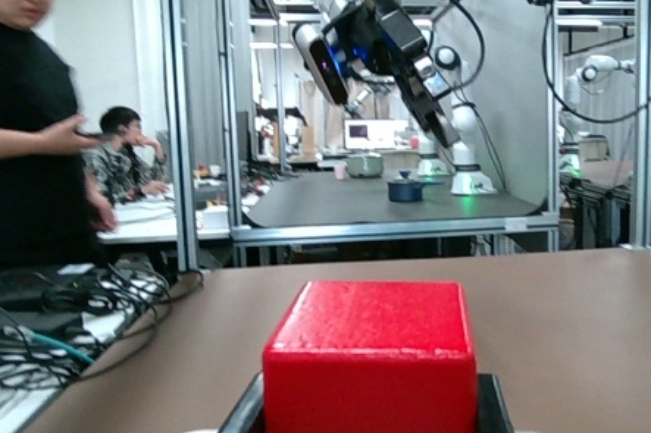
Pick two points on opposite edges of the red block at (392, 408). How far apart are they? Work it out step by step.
Physical size ≈ 4.9 cm
Edges: (265, 408), (475, 408)
Size in the image = 475 - 265 = 210 px
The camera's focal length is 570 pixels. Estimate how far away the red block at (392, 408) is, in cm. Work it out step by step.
Distance = focal length · physical size / size in the image = 570 · 4.9 / 210 = 13.3 cm
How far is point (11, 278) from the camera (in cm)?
113.2
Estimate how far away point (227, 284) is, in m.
1.267
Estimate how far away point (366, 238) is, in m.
2.034
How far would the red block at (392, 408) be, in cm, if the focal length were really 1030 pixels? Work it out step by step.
Distance = focal length · physical size / size in the image = 1030 · 4.9 / 210 = 24.0 cm
